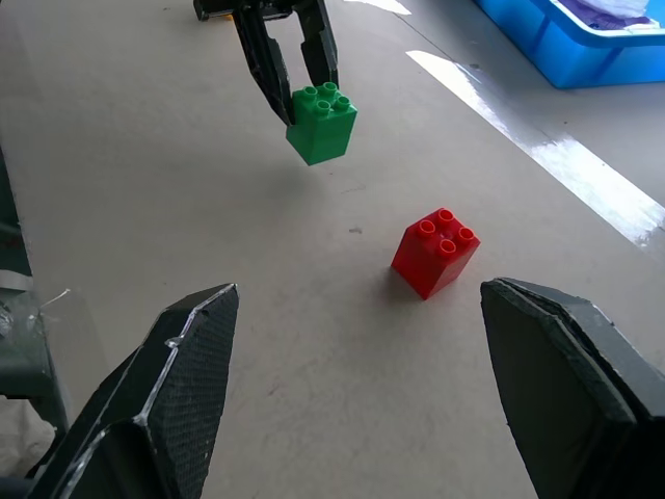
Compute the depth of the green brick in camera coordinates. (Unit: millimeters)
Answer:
234
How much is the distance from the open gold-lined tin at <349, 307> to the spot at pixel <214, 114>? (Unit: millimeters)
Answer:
Not in frame
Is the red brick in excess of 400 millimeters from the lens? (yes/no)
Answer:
No
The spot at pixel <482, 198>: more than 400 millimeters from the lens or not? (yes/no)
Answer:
No
